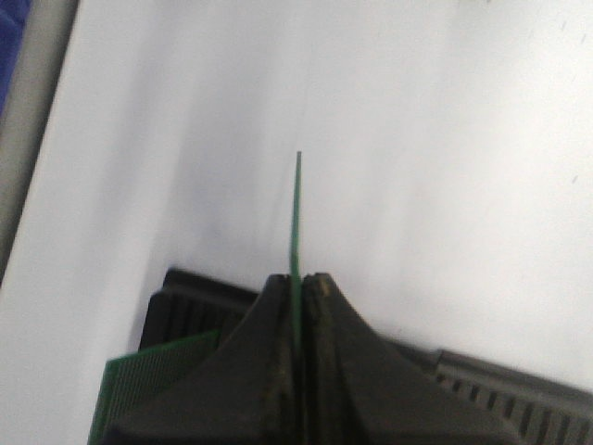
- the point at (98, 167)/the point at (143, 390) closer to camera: point at (143, 390)
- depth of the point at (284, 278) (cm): 12.1
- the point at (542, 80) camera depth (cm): 28.7
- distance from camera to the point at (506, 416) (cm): 23.8
